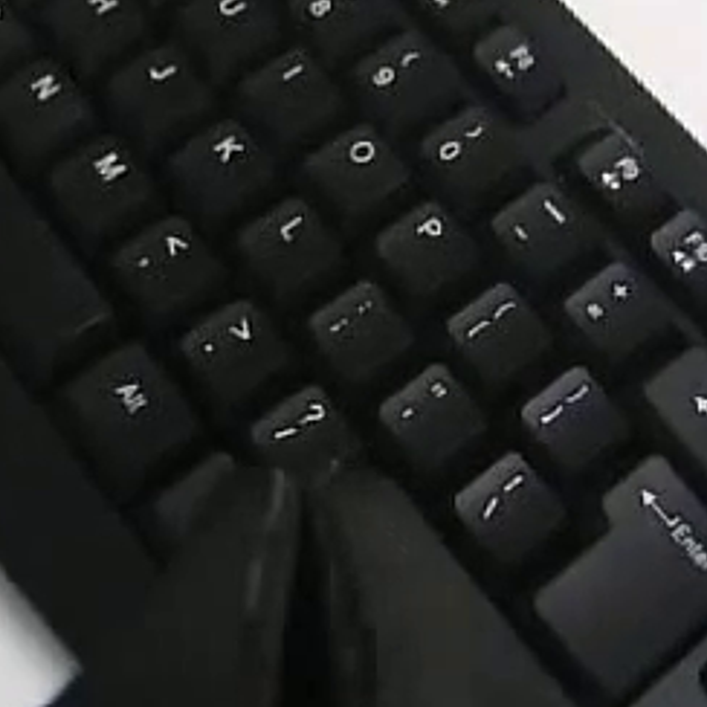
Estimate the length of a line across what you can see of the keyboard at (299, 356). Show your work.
True span ~ 14.2 cm
Endpoints: (39, 608), (610, 57)
Span in the image = sqrt((610 - 39)**2 + (608 - 57)**2) = 793 px
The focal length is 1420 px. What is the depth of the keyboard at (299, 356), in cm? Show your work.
Distance = focal length * true span / span in the image = 1420 * 14.2 / 793 = 25.4 cm
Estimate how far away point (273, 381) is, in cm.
23.5
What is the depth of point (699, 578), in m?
0.23
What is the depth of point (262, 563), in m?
0.10
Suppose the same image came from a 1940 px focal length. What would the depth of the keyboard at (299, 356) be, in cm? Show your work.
Distance = focal length * true span / span in the image = 1940 * 14.2 / 793 = 34.7 cm
